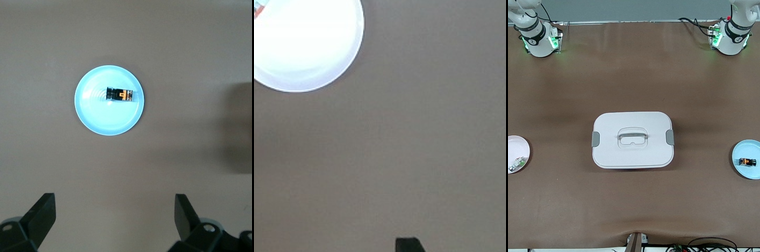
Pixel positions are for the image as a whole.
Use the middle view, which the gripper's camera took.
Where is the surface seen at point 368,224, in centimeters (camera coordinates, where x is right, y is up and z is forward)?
(-2.0, -14.6, 69.4)

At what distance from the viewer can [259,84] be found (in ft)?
2.023

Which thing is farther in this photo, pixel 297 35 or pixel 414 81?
pixel 414 81

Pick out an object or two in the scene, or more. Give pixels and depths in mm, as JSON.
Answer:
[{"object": "pink plate", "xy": [309, 41], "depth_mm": 609}]

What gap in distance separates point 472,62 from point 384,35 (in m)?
0.129

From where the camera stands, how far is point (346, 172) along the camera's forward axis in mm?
668

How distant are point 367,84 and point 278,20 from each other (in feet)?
0.501

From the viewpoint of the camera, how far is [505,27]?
0.650 metres

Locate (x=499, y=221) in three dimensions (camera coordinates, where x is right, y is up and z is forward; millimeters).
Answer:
(171, -138, 722)

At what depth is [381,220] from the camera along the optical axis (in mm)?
695

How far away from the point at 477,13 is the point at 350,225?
0.355 m

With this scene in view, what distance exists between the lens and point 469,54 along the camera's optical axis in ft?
2.138

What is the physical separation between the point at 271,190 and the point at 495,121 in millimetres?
336

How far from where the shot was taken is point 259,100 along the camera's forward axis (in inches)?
24.51

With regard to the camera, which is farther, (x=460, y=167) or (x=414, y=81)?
(x=460, y=167)

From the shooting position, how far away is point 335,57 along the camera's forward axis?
2.028 feet

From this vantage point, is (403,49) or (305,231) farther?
(305,231)

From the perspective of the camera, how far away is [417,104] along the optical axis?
659 mm
